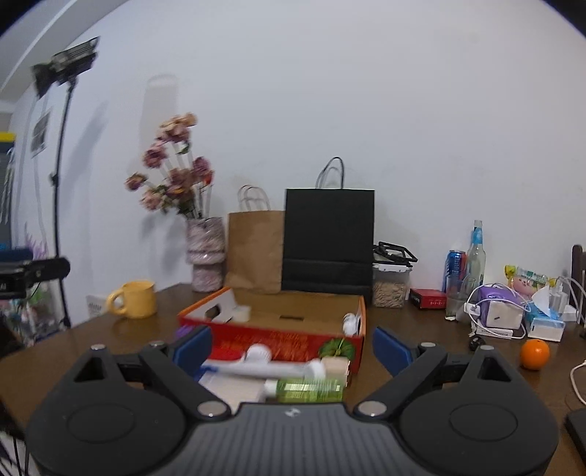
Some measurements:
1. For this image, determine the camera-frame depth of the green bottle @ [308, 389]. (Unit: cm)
Somewhere near 33.6 centimeters.
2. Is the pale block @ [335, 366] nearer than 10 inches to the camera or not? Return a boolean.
false
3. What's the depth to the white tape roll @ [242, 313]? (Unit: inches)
Its depth is about 25.2 inches.
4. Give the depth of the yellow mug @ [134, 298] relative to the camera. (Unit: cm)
That's 59.8 centimeters.
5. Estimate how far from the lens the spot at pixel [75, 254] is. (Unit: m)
Depth: 1.196 meters.
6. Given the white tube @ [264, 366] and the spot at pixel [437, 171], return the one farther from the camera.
It's the spot at pixel [437, 171].
